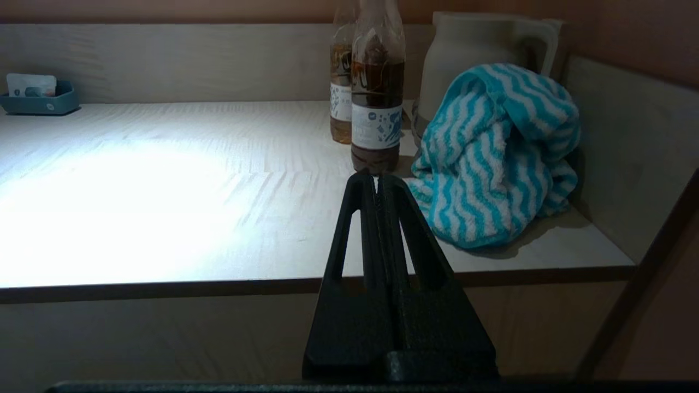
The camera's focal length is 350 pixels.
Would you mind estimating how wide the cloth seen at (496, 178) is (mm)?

about 166 mm

